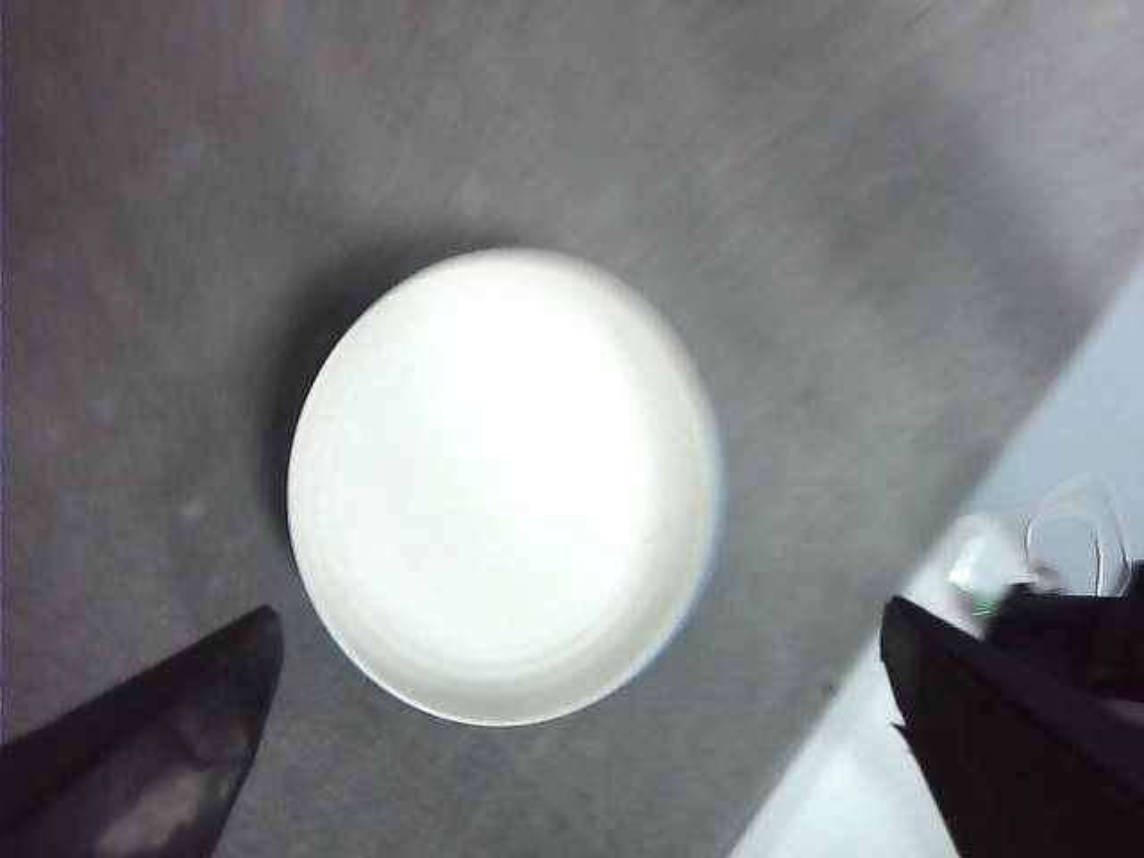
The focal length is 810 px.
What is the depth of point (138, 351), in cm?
32.7
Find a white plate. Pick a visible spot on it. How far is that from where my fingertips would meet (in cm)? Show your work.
Where the fingertips would meet: pixel (592, 624), depth ≈ 12.3 cm
White plate: pixel (506, 483), depth ≈ 37.3 cm
Ahead = object depth - fingertip depth = 37.3 - 12.3 = 25.0 cm
Right of the fingertips ≈ -3.7 cm
Down from the fingertips ≈ -0.5 cm
Total distance = sqrt(ahead^2 + right^2 + down^2) = sqrt(25.0^2 + (-3.7)^2 + (-0.5)^2) = 25.3 cm
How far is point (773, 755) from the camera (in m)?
0.428
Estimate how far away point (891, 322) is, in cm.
48.4
